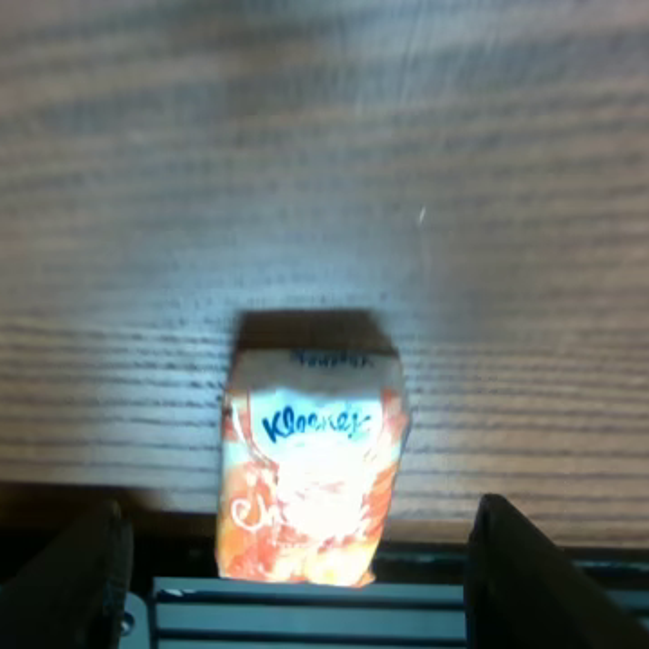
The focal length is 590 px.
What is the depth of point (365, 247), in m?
0.17
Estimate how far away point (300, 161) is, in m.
0.15
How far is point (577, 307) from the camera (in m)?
0.17
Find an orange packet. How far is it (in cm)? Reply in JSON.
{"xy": [314, 402], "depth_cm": 15.8}
